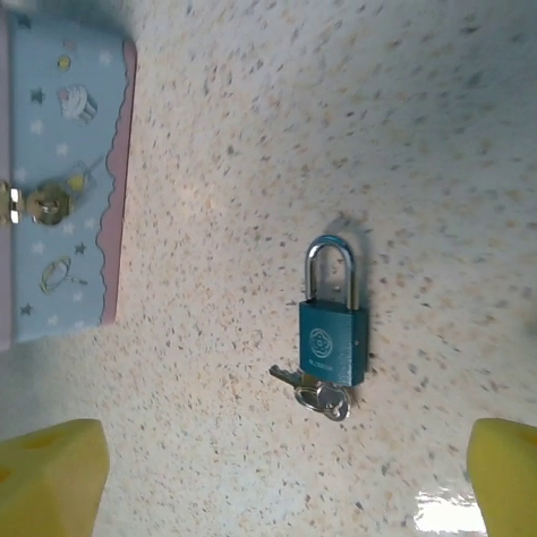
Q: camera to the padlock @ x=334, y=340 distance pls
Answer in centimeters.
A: 14.2 cm
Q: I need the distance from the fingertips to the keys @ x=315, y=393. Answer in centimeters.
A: 6.5 cm
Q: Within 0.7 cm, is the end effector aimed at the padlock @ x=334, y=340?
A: no
